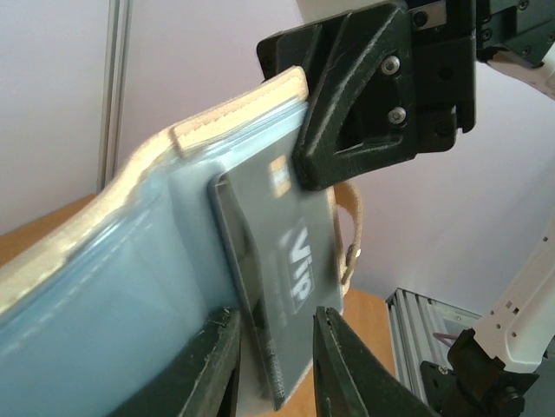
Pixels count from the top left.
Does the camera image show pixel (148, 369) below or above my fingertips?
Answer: Below
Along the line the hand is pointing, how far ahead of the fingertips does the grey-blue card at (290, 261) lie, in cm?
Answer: Approx. 1.7 centimetres
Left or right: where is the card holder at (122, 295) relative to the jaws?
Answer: Left
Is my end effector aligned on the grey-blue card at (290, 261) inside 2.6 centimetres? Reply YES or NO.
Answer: YES
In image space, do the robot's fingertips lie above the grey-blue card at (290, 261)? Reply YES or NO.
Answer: NO
